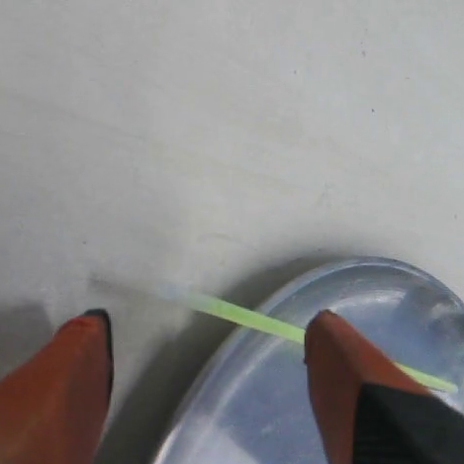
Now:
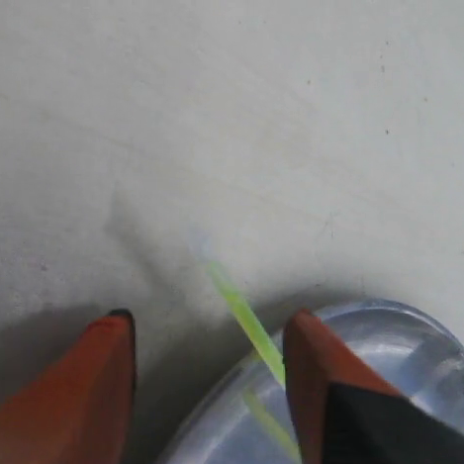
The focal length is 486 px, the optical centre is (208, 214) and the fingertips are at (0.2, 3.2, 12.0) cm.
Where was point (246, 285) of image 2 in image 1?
[251, 252]
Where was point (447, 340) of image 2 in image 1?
[439, 290]
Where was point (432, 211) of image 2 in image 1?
[424, 179]
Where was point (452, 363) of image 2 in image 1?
[443, 307]
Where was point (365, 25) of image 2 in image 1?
[344, 17]
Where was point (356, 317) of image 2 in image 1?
[352, 272]
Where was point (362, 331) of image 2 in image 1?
[358, 285]
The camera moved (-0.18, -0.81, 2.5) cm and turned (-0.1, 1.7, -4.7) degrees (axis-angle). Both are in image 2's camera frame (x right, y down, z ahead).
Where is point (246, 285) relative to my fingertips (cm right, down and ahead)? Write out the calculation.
Same point in image 1: (251, 252)
Lens distortion: small
Without the rotation = (251, 252) rotated by (0.1, -1.7, 4.7) degrees = (233, 254)
Parallax in y = 254 - 285 = -31 px
Pixels from centre = 254 - 214 = 40 px
Depth = (focal length × move down - pixels from centre × move ahead) / parallax = (486 × (-0.81) - 40 × 2.5) / (-31) = (-393.66 - 100) / (-31) = -493.66 / (-31) = 15.9 cm
Right of the camera = (x - centre x) × depth / focal length = (246 - 208) × 15.9 / 486 = 1.2 cm
Down from the camera = (y - centre y) × depth / focal length = (285 - 214) × 15.9 / 486 = 2.3 cm
From the fingertips = (right, down, depth) - fingertips = (1.2, 2.3, 15.9) - (0.2, 3.2, 12.0) = (1.0, -0.9, 3.9) cm
Between the fingers? no
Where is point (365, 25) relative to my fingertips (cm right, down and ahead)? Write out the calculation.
Same point in image 1: (344, 17)
Lens distortion: small
Without the rotation = (344, 17) rotated by (0.1, -1.7, 4.7) degrees = (344, 29)
Parallax in x = 344 - 365 = -21 px
Pixels from centre = 344 - 208 = 136 px
Depth = (focal length × move right - pixels from centre × move ahead) / parallax = (486 × (-0.18) - 136 × 2.5) / (-21) = (-87.48 - 340) / (-21) = -427.48 / (-21) = 20.4 cm
Right of the camera = (x - centre x) × depth / focal length = (365 - 208) × 20.4 / 486 = 6.6 cm
Down from the camera = (y - centre y) × depth / focal length = (25 - 214) × 20.4 / 486 = -7.9 cm
From the fingertips = (right, down, depth) - fingertips = (6.6, -7.9, 20.4) - (0.2, 3.2, 12.0) = (6.4, -11.1, 8.4) cm
Between the fingers? no
